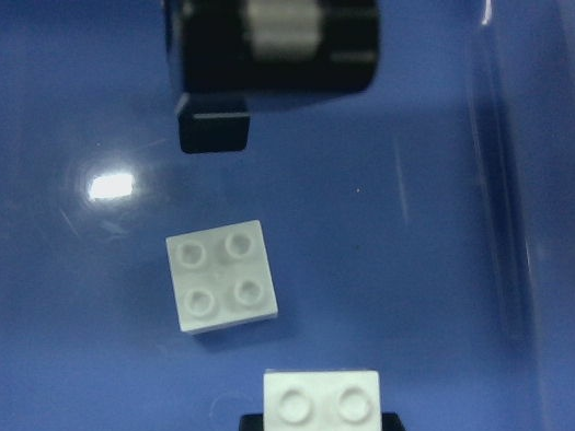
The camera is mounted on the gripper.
**Does the block at <219, 267> surpass 5 cm in width? Return a boolean.**
false

**What's the distance from my viewpoint to the block at <219, 267>, in cm?**
About 16.7 cm from the camera.

